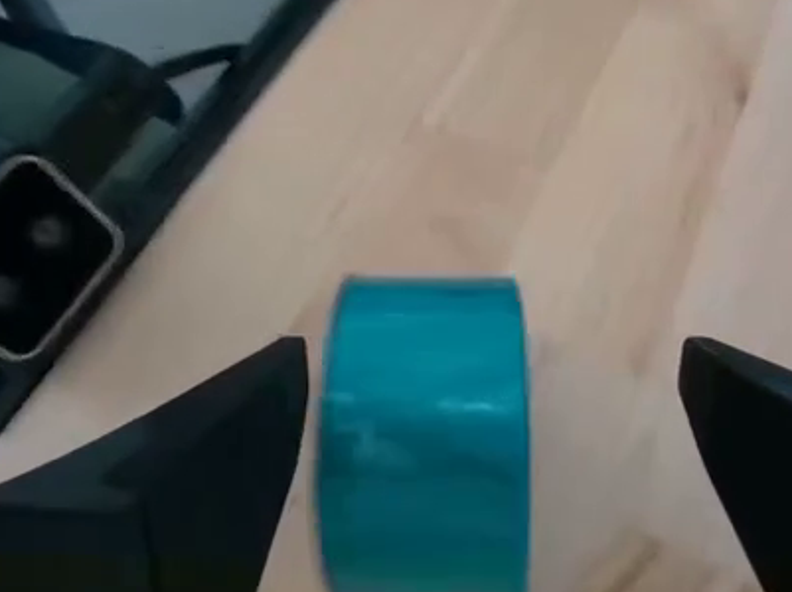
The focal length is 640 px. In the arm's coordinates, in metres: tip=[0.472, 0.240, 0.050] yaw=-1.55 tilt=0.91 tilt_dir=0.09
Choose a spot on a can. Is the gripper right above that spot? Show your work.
Can: at (425, 425)
Spot straight below the gripper: (507, 364)
Offset right in the image: about -0.013 m
Offset up in the image: about -0.011 m
Image right, in the arm's axes = (cos(yaw), sin(yaw)) = (cos(-1.55), sin(-1.55)) = (0.021, -1.000)
Image up, in the arm's axes = (-sin(yaw), cos(yaw)) = (1.000, 0.021)
Move = offset right * image right + offset up * image up = -0.013 * (0.021, -1.000) + (-0.011) * (1.000, 0.021) = (-0.011, 0.013) m
New position = tip + move = (0.472, 0.240) + (-0.011, 0.013) = (0.461, 0.253) m
Length of the move = sqrt((-0.011)^2 + 0.013^2) = 0.017 m
Lined up (within 0.02 m)? 0.017 < 0.02, so yes
